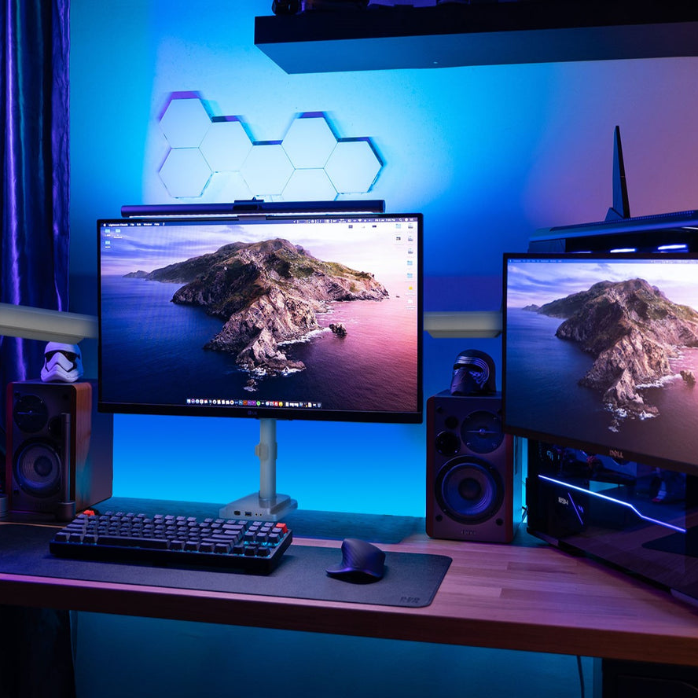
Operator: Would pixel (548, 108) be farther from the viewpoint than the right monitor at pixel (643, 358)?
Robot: Yes.
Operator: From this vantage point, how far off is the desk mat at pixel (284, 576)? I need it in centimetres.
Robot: Approximately 163.4 cm.
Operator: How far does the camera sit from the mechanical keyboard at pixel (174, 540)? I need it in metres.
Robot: Approximately 1.709 m.
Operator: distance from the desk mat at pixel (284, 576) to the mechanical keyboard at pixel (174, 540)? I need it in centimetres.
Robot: Approximately 18.3 cm.
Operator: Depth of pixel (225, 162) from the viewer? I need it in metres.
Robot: Approximately 2.317 m.
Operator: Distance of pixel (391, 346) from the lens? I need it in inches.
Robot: Approximately 75.1 in.
